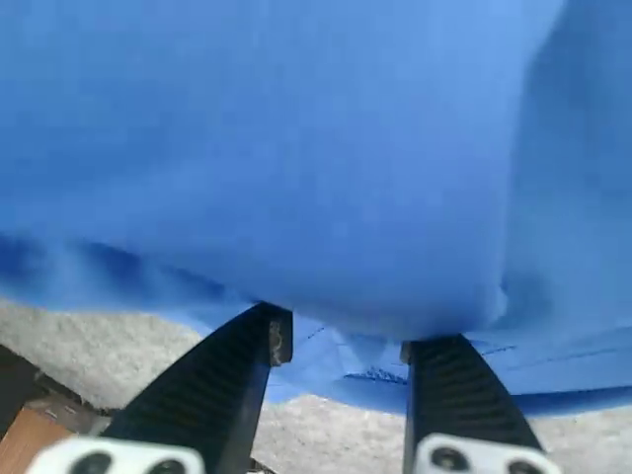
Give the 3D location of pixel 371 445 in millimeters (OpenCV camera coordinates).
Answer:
(23, 105, 224)

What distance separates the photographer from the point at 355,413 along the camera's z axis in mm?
205

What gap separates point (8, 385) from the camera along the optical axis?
0.206 meters

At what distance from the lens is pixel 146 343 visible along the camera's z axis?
189mm

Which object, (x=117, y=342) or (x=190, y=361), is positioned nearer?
(x=190, y=361)

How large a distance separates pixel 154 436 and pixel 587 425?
0.591ft

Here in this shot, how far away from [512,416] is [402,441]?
0.476 feet

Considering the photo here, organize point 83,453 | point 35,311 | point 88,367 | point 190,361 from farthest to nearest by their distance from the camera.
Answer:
point 88,367 → point 35,311 → point 190,361 → point 83,453

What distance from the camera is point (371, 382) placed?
178 mm

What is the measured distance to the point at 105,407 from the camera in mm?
236

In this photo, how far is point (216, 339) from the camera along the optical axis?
4.33 inches

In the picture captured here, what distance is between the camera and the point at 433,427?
0.275ft

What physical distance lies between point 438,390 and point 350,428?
0.135 metres

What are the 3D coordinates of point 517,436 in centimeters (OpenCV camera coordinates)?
(3.5, 3.6, 8.1)

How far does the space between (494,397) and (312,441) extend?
16.1cm

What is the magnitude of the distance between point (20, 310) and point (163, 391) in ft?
0.432

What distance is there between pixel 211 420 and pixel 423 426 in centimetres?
4.0

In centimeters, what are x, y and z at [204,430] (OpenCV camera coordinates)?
(-2.2, 3.6, 8.3)

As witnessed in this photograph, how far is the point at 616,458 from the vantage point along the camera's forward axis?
20.2cm

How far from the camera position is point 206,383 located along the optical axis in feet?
0.310

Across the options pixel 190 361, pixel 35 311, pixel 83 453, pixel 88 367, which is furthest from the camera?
pixel 88 367

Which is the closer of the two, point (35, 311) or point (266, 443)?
point (35, 311)

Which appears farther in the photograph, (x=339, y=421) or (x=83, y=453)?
(x=339, y=421)
